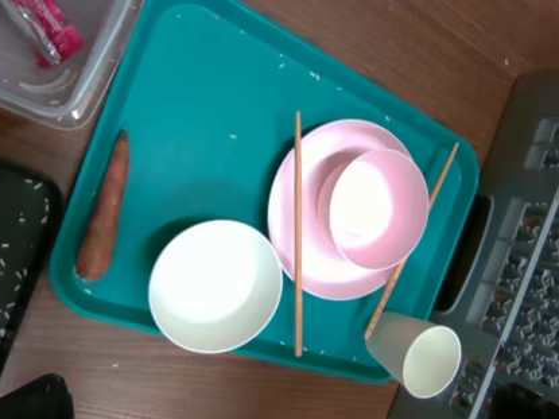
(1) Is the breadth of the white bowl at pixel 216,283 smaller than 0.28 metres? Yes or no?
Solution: Yes.
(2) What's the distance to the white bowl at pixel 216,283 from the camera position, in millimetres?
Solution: About 407 millimetres.
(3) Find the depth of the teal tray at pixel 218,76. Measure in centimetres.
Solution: About 39.5 centimetres.
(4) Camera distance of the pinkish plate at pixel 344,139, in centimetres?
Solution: About 44.3 centimetres.
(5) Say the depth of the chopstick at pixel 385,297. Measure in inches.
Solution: About 18.8 inches.
